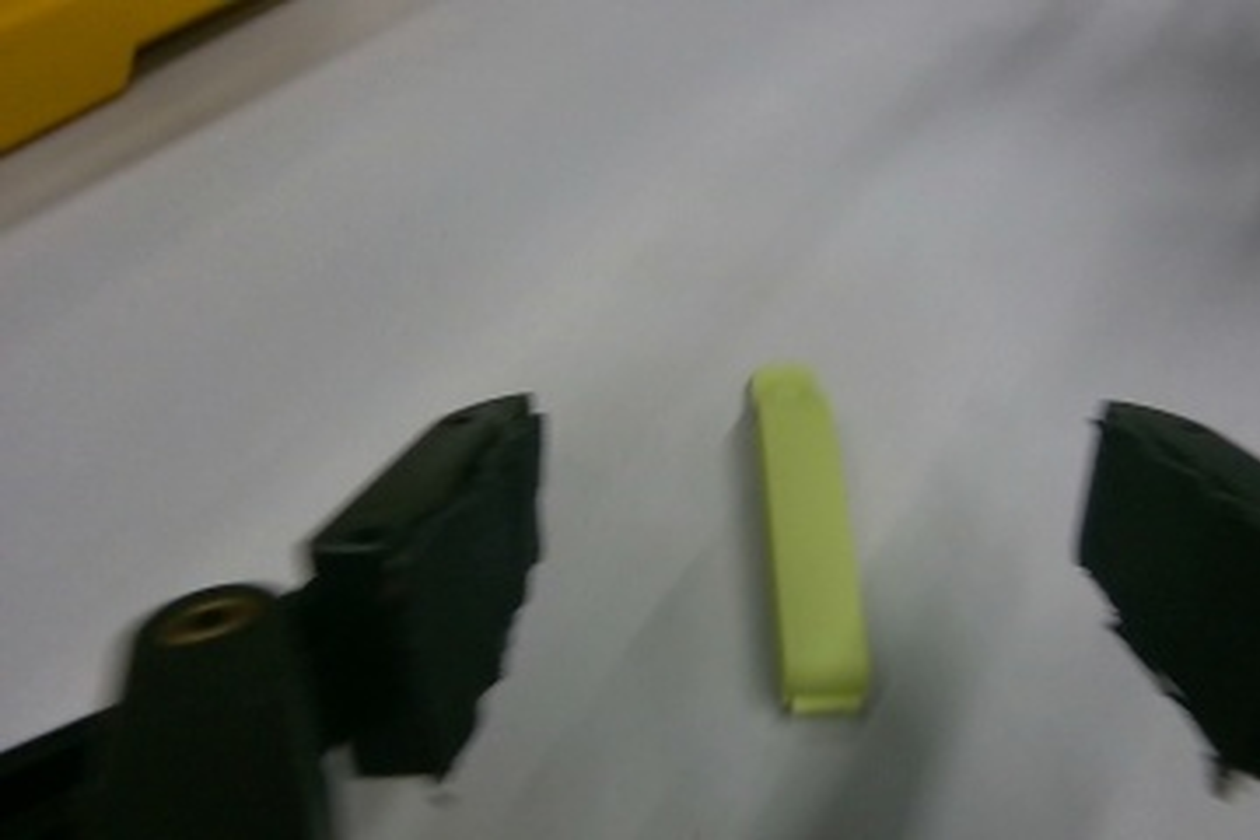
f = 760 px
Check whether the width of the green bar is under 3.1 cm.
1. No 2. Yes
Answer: 2
